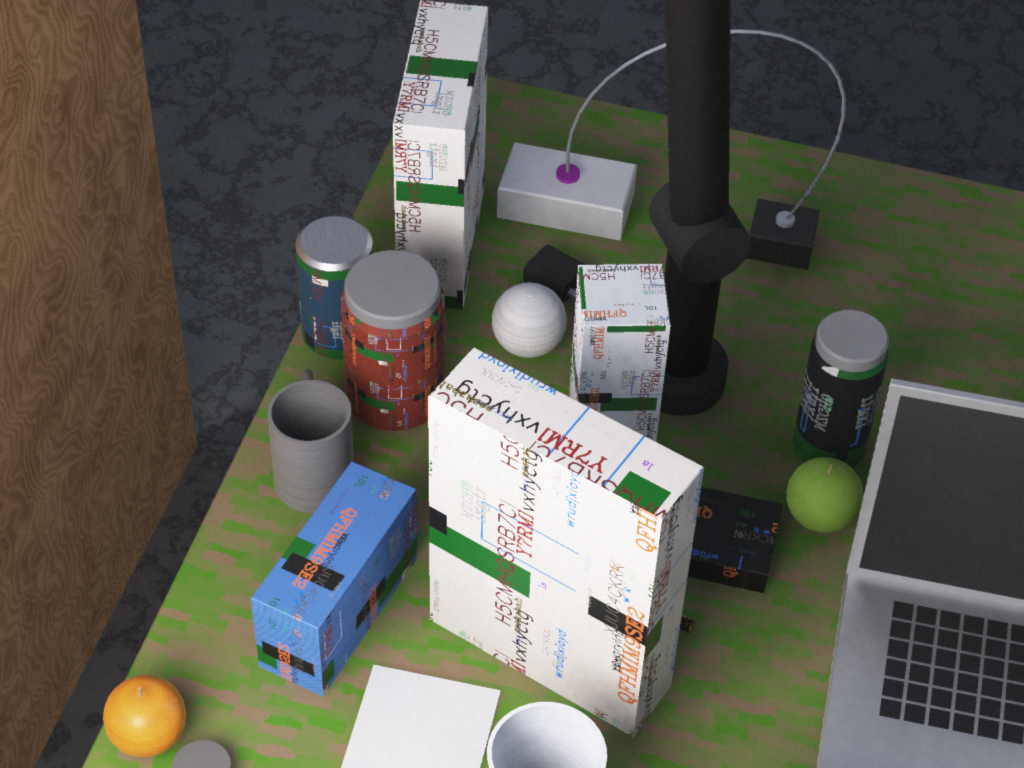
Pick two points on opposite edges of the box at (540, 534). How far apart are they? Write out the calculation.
Actual size ≈ 21.2 cm
Opposite edges: (429, 477), (682, 608)
Size in pixels = sqrt((682 - 429)^2 + (608 - 477)^2) = 285 px
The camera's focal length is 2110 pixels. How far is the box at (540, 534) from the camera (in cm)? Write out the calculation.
Depth = focal length * actual size / size in pixels = 2110 * 21.2 / 285 = 157.0 cm
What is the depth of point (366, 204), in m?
2.01
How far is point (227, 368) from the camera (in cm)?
287.0
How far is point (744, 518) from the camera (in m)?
1.75
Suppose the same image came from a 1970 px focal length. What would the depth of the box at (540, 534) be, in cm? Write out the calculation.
Depth = focal length * actual size / size in pixels = 1970 * 21.2 / 285 = 146.5 cm
